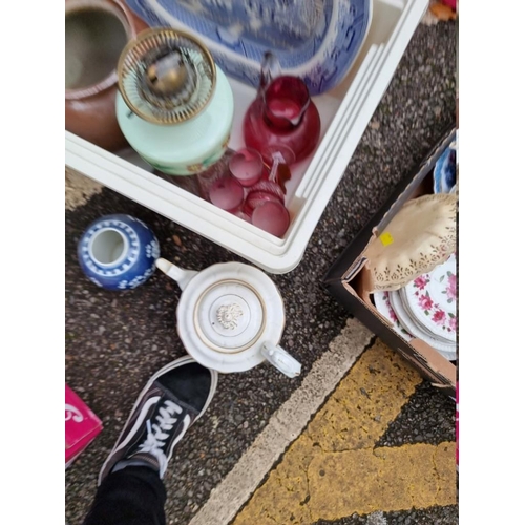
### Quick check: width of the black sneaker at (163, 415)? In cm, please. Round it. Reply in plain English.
Around 10cm, I'd say.

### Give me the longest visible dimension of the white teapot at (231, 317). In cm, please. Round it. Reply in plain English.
Roughly 27cm.

